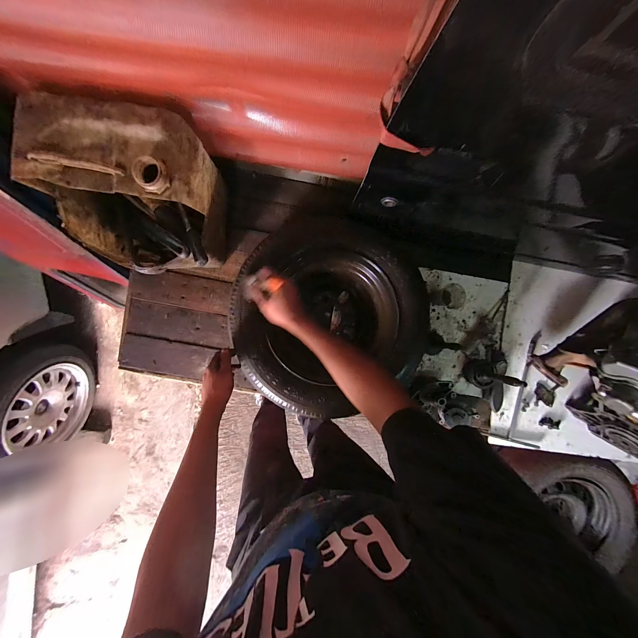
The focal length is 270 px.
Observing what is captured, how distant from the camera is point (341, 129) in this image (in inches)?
20.27

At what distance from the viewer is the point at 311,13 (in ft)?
1.05

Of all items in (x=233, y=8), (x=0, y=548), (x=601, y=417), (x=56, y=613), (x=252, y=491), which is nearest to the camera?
(x=233, y=8)

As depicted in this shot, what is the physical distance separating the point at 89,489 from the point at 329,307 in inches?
63.14

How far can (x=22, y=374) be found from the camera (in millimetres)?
1033

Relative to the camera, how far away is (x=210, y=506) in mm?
429

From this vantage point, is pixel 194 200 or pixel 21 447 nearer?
pixel 194 200

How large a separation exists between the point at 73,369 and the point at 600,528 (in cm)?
221.8

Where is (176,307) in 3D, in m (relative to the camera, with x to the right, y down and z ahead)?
(-0.400, -0.033, 0.754)

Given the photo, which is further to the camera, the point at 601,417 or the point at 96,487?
the point at 96,487

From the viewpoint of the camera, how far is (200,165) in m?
0.54

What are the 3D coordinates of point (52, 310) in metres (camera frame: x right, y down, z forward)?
(-1.158, -0.037, 1.166)

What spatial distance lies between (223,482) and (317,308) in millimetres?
1128

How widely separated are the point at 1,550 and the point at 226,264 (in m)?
1.47

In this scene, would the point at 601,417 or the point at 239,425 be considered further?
the point at 239,425

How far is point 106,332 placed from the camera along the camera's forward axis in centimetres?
140.1

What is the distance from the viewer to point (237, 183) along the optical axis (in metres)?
0.80

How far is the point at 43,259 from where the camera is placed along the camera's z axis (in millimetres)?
824

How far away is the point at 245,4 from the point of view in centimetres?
31.4

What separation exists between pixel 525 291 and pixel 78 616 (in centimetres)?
253.8

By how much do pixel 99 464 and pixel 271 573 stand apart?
165.7 centimetres

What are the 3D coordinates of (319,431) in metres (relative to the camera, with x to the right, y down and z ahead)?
(0.002, 0.368, 0.878)

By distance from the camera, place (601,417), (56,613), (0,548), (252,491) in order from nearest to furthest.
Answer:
(252,491) < (601,417) < (0,548) < (56,613)
